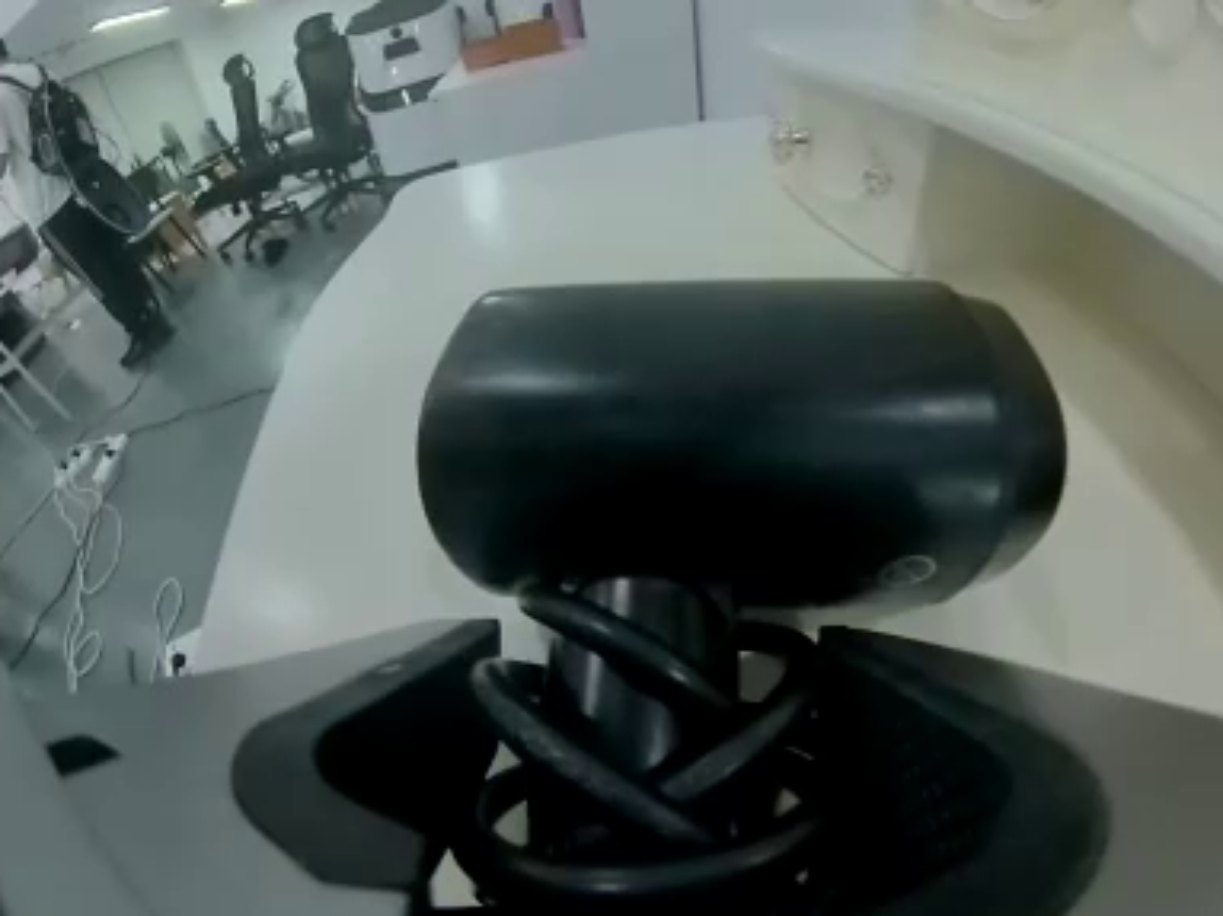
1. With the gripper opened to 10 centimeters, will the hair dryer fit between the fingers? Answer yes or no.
Yes.
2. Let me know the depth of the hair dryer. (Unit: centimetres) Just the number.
7.3
